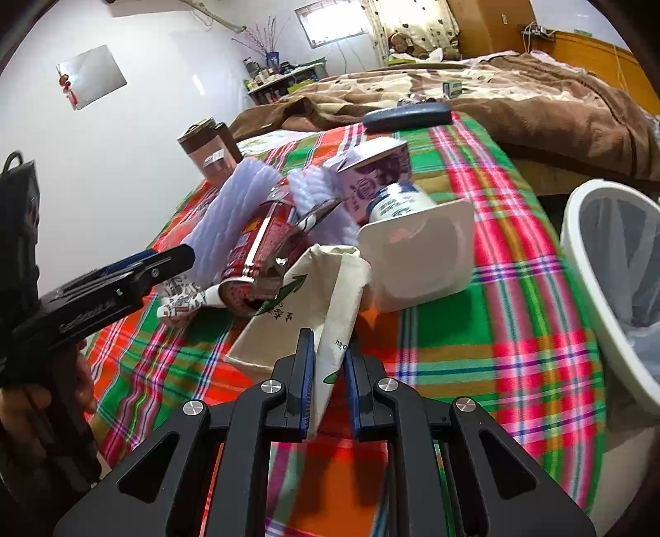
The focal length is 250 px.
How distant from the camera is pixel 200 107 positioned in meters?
1.424

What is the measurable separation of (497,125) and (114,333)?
846mm

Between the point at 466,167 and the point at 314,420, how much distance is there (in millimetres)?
255

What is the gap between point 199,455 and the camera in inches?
1.92

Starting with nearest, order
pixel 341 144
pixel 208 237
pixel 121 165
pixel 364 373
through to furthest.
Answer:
1. pixel 364 373
2. pixel 208 237
3. pixel 341 144
4. pixel 121 165

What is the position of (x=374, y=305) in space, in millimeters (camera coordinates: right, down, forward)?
(32, 20, 155)

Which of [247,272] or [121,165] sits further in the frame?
[121,165]

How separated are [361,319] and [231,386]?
0.097 m

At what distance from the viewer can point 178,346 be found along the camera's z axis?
19.6cm

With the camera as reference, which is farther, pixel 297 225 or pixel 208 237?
pixel 208 237

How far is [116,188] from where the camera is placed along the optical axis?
0.929 metres

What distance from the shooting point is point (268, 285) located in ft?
0.462

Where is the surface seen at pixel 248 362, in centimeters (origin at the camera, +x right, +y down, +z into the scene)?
(-4.2, 4.9, 13.2)

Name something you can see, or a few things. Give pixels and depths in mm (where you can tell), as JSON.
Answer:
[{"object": "white trash bin", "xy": [611, 285]}, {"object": "yogurt cup", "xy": [417, 252], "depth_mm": 124}, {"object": "cream paper bag", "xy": [305, 314], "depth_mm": 134}]

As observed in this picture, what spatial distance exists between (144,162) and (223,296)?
1462 millimetres

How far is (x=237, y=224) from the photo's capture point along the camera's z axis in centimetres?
18.5

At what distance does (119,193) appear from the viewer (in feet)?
3.136

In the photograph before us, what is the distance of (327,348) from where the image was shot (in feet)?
0.331
